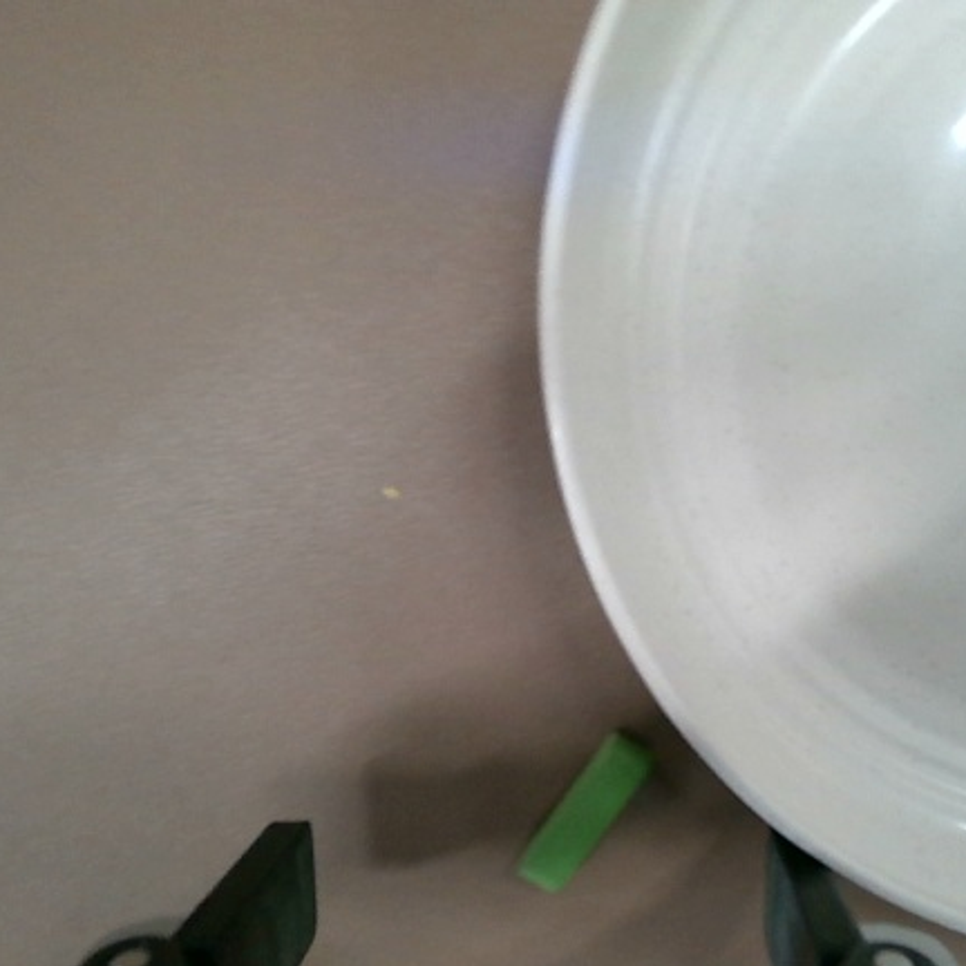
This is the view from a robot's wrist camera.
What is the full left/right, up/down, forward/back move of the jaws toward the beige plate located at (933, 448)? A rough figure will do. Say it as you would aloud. Right: six centimetres, up: eight centimetres, back: one centimetre.
